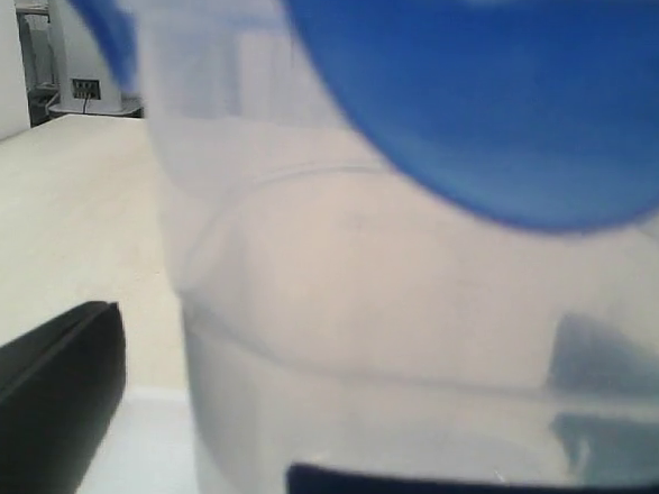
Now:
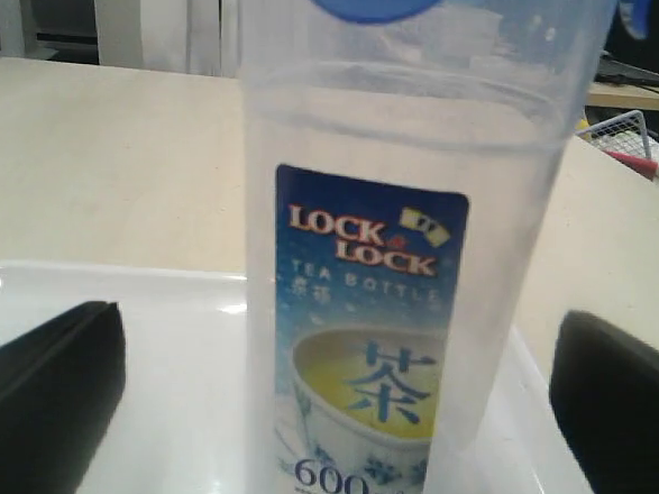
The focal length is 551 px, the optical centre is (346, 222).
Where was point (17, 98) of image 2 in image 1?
[65, 160]
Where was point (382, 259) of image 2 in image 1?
out of view
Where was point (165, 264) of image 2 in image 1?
[154, 374]
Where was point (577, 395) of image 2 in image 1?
on the gripper
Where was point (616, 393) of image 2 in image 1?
on the gripper
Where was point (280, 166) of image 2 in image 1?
moved
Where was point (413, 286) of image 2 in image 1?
out of view
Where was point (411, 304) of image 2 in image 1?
out of view
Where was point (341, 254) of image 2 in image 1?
out of view
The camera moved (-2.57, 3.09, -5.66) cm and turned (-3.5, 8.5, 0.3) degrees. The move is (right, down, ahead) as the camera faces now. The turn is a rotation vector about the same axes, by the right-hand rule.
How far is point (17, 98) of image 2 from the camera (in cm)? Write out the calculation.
Same point in image 1: (65, 160)
Lens distortion: small
With the camera's turn undone = (65, 160) rotated by (3.5, -8.5, -0.3) degrees = (-51, 120)
Parallax in x = -51 - 17 = -68 px
Pixels from centre = -51 - 346 = -397 px
Depth = (focal length * move right - pixels from centre * move ahead) / parallax = (551 * (-2.57) - (-397) * (-5.66)) / (-68) = (-1416.07 - 2247.02) / (-68) = -3663.09 / (-68) = 53.9 cm
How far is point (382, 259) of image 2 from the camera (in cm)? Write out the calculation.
Same point in image 1: out of view, so can't triangulate
Depth ≈ 10.0 cm
